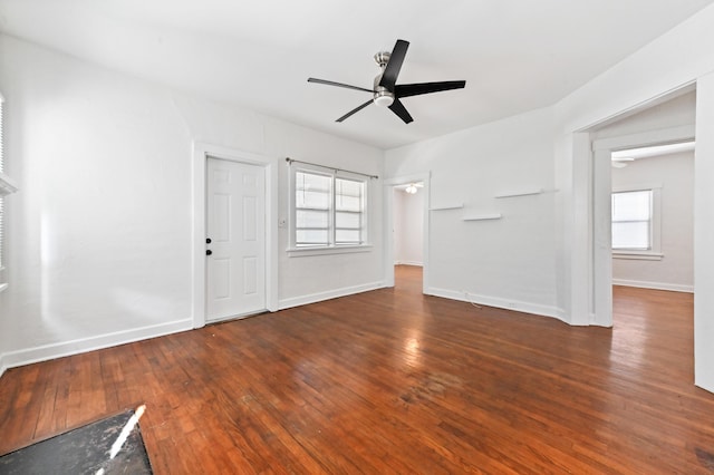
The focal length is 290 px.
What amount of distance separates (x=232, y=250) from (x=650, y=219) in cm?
799

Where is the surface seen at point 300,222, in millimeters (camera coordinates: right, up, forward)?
(-923, 247, 4754)

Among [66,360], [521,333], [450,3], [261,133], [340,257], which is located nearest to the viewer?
[450,3]

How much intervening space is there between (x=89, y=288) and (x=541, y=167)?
5.58 meters

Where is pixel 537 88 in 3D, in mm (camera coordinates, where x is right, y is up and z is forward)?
(2154, 1781, 3471)

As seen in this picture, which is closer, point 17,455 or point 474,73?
point 17,455

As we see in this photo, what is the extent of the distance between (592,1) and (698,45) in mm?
932

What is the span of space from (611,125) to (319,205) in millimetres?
4080

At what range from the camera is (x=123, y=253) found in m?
3.09

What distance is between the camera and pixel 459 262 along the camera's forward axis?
4918 millimetres

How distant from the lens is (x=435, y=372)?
2.42 meters

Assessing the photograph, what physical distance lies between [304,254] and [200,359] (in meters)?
2.27

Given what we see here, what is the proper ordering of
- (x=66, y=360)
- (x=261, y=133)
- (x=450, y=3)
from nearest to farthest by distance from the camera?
(x=450, y=3), (x=66, y=360), (x=261, y=133)

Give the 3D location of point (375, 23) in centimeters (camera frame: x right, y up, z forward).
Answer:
(15, 172, 234)

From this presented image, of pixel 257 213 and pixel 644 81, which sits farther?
pixel 257 213

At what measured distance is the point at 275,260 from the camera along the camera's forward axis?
14.1ft

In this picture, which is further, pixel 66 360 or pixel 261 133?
pixel 261 133

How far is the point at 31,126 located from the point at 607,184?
20.1 feet

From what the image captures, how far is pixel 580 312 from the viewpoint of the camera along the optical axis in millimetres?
3613

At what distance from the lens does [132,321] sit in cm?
314

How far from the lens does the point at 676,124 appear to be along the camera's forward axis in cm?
303

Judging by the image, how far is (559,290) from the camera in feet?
12.7

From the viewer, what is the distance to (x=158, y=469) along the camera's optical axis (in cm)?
144
